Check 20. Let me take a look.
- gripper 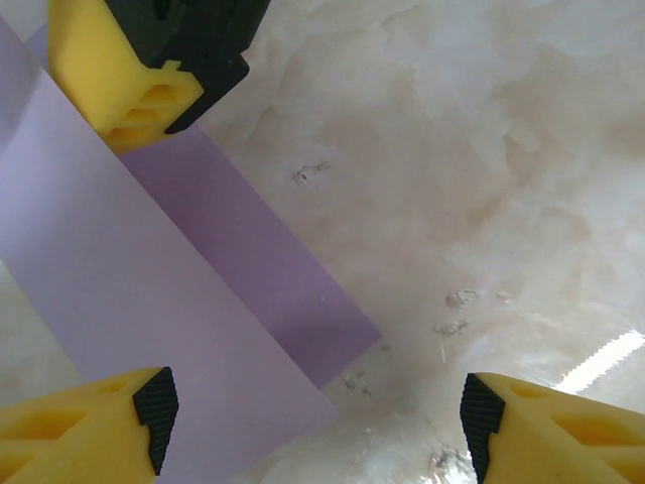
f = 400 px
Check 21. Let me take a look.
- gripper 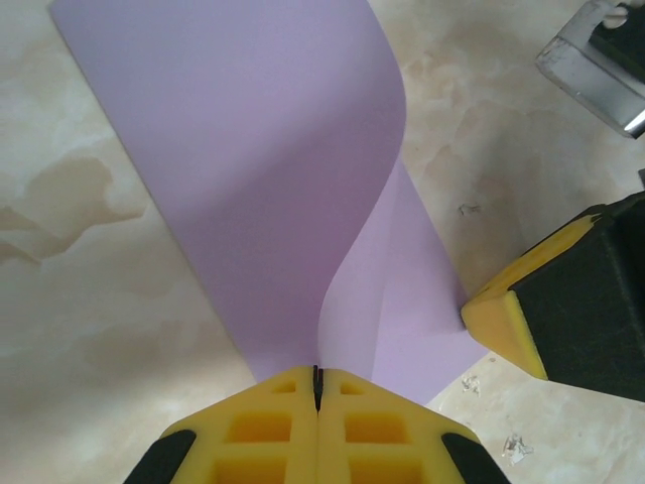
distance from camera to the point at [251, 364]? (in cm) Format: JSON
{"result_cm": 14.7}
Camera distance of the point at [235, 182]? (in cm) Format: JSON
{"result_cm": 14.9}
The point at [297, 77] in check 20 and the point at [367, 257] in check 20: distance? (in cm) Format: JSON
{"result_cm": 7.6}
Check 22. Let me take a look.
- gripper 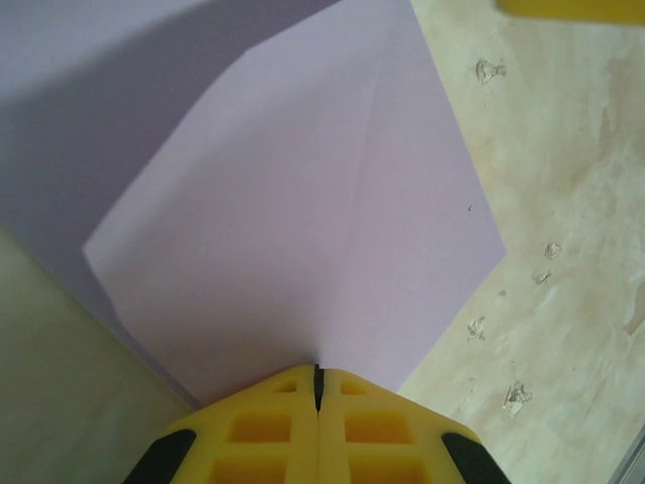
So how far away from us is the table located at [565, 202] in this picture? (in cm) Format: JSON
{"result_cm": 14.6}
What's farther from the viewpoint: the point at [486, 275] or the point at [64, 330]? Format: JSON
{"result": "point at [486, 275]"}
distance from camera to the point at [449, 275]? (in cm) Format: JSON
{"result_cm": 11.7}
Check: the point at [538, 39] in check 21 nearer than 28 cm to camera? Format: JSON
{"result": true}
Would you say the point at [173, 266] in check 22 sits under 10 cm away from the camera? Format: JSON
{"result": true}
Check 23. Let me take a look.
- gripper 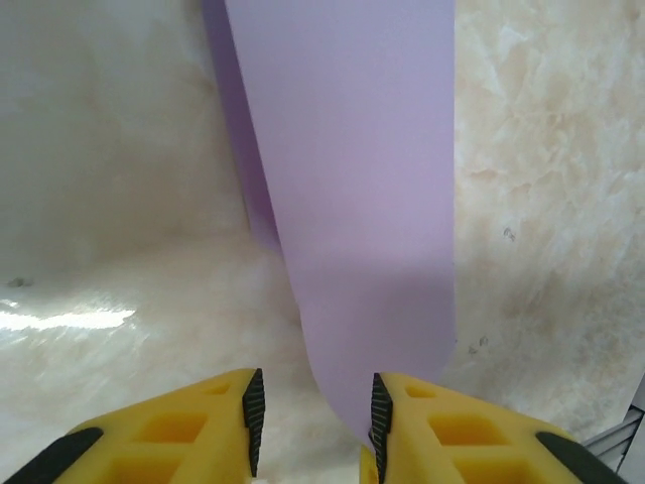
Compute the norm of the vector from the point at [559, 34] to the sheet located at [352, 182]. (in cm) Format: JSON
{"result_cm": 14.8}
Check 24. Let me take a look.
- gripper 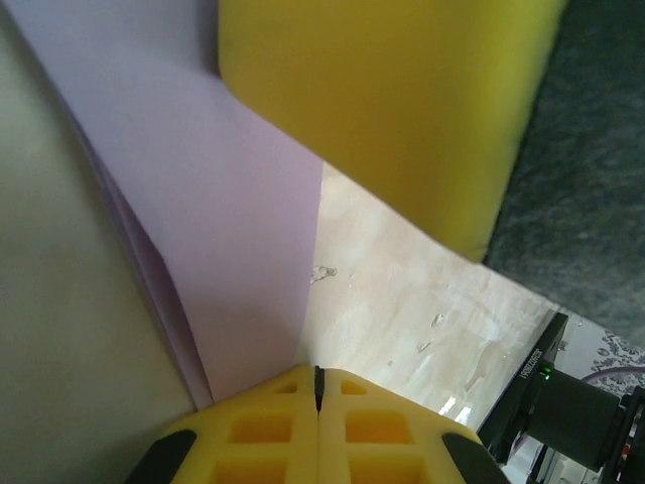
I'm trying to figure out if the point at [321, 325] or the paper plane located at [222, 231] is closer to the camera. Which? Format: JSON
{"result": "paper plane located at [222, 231]"}
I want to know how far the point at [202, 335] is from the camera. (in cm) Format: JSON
{"result_cm": 6.7}
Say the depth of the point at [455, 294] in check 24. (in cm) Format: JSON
{"result_cm": 15.5}
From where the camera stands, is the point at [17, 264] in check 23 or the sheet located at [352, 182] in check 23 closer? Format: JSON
{"result": "point at [17, 264] in check 23"}
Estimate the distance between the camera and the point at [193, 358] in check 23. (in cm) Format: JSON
{"result_cm": 14.2}
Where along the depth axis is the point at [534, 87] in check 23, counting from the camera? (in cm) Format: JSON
{"result_cm": 20.4}
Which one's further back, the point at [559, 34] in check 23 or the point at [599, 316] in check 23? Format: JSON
{"result": "point at [599, 316] in check 23"}
